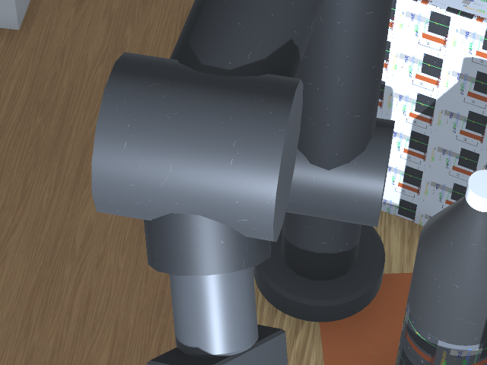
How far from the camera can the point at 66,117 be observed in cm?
245.5

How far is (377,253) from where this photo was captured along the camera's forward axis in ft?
4.32

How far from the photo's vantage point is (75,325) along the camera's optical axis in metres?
2.15

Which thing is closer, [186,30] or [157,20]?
[186,30]

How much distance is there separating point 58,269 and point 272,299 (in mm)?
979

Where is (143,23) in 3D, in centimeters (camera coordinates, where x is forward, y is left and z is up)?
(263.0, 20.0, 31.9)

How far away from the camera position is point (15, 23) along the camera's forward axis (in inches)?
102.12

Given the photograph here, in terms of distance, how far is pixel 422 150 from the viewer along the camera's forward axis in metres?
1.31

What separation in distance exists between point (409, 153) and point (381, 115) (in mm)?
52

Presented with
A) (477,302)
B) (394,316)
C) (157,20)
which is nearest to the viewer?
(477,302)

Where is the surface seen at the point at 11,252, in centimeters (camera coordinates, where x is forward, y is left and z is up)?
(224.3, 39.6, -11.9)

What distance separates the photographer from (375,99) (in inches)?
44.90

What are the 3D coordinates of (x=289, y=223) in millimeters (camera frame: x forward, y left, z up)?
(1257, -44, -39)

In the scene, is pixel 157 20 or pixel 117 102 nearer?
pixel 117 102

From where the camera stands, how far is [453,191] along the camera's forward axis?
52.29 inches

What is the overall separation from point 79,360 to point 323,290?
901mm

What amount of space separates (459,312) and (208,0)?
1.294 ft

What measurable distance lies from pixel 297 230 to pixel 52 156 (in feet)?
3.97

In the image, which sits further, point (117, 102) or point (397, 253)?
point (397, 253)

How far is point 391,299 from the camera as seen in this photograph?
1.32 metres

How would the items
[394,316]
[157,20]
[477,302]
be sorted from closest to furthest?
[477,302] < [394,316] < [157,20]

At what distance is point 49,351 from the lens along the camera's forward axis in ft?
6.93

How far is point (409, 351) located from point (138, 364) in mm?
1007
